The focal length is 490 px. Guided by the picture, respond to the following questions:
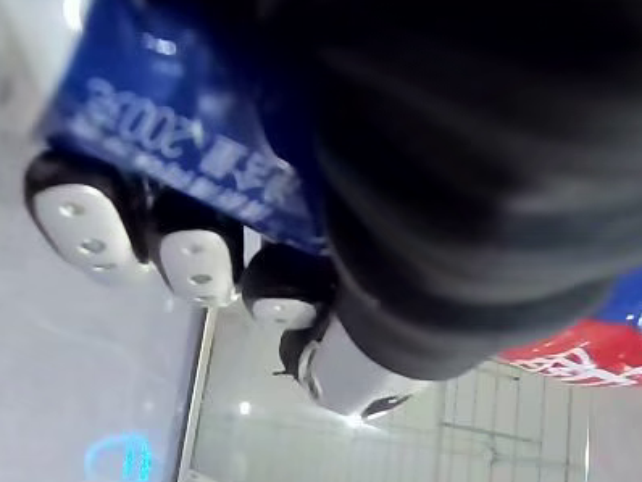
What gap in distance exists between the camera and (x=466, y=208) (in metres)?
0.071

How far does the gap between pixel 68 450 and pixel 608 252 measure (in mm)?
382

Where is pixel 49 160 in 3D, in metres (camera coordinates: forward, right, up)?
(0.086, -0.048, 0.014)

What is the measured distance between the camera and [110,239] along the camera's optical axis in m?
0.095

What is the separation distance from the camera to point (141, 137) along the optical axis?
3.31 inches

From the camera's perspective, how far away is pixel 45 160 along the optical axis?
3.39 inches

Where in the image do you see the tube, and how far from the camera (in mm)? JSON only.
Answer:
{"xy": [186, 123], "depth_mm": 84}

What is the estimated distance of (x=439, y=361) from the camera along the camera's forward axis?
0.294 feet

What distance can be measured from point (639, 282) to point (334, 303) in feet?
0.255

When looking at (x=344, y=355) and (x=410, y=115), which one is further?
(x=344, y=355)

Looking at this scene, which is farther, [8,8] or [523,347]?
[523,347]

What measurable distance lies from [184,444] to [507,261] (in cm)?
38.3

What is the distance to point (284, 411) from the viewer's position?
0.438m

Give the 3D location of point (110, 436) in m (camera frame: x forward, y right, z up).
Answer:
(0.356, -0.165, -0.153)

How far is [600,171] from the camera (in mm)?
66

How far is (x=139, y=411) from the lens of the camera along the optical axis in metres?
0.373
